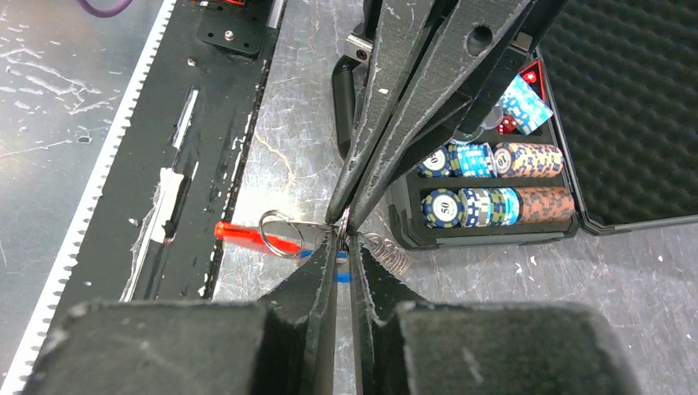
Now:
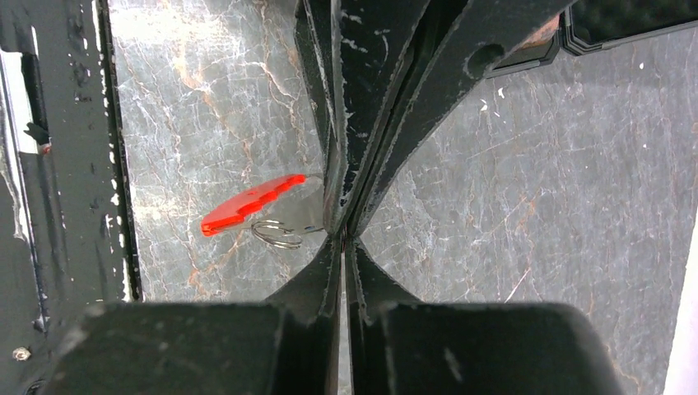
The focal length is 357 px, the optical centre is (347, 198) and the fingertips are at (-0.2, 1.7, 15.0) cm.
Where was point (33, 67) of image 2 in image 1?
[186, 185]
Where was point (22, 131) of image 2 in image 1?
[160, 225]
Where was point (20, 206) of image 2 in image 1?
[132, 281]
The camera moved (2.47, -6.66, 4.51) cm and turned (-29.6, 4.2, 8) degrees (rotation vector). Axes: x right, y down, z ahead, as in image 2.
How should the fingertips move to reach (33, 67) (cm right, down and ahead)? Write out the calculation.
In image 1: (186, 185)
Lens distortion: small
Corrected for the turn = (186, 185) rotated by (29.6, -4.2, -8) degrees = (109, 5)
Disparity in x = 109 − 33 = 76 px
Pixels from centre = 109 − 347 = -238 px
Depth = (focal length × move right − pixels from centre × move ahead) ÷ disparity = (357 × 2.47 − (-238) × 4.51) ÷ 76 = (881.79 − (-1073.38)) ÷ 76 = 1955.17 ÷ 76 = 25.7 cm
Right of the camera ≈ -22.8 cm
Down from the camera ≈ -9.5 cm
From the fingertips = (right, down, depth) − fingertips = (-22.8, -9.5, 25.7) − (-0.2, 1.7, 15.0) = (-22.6, -11.2, 10.7) cm
If I closed now, would that point be between the fingertips? no
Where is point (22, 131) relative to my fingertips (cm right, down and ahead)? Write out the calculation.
In image 1: (160, 225)
Lens distortion: small
Corrected for the turn = (160, 225) rotated by (29.6, -4.2, -8) degrees = (100, 60)
Disparity in x = 100 − 22 = 78 px
Pixels from centre = 100 − 347 = -247 px
Depth = (focal length × move right − pixels from centre × move ahead) ÷ disparity = (357 × 2.47 − (-247) × 4.51) ÷ 78 = (881.79 − (-1113.97)) ÷ 78 = 1995.76 ÷ 78 = 25.6 cm
Right of the camera ≈ -23.6 cm
Down from the camera ≈ -4.9 cm
From the fingertips = (right, down, depth) − fingertips = (-23.6, -4.9, 25.6) − (-0.2, 1.7, 15.0) = (-23.4, -6.6, 10.6) cm
If I closed now, would that point be between the fingertips? no
